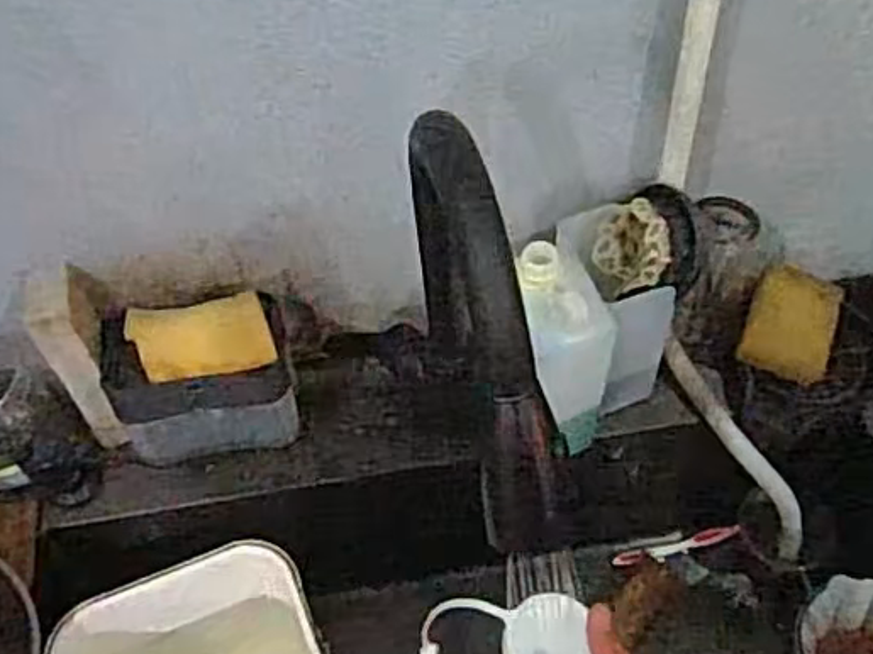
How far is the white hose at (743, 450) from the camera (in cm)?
89.5
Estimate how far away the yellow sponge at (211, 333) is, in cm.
76.3
